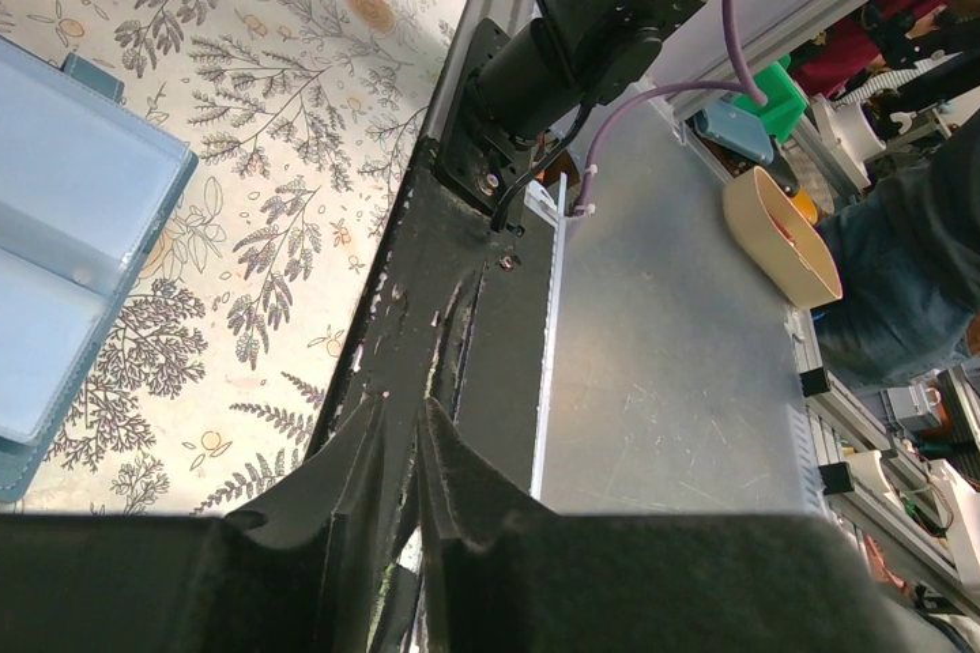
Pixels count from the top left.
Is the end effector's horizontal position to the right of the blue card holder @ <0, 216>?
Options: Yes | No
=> Yes
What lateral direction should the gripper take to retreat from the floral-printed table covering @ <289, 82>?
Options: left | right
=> right
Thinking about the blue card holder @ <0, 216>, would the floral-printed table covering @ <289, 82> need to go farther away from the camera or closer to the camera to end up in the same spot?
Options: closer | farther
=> closer
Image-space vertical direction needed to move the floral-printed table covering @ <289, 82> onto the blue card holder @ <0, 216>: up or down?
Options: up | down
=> down
